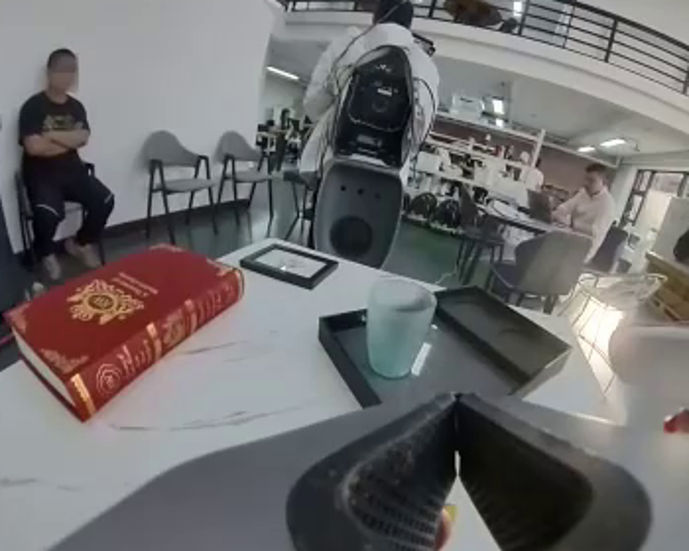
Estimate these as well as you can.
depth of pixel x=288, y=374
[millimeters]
It's roughly 350 mm from the lens.

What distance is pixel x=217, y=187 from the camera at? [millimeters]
Pixel x=217, y=187 sits about 2845 mm away.

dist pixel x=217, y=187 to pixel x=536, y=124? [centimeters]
My estimate is 500.5 cm.

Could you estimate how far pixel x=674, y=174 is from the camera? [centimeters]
Looks like 282.2 cm.

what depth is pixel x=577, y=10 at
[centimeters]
Depth: 219.0 cm.

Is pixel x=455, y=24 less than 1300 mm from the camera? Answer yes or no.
no

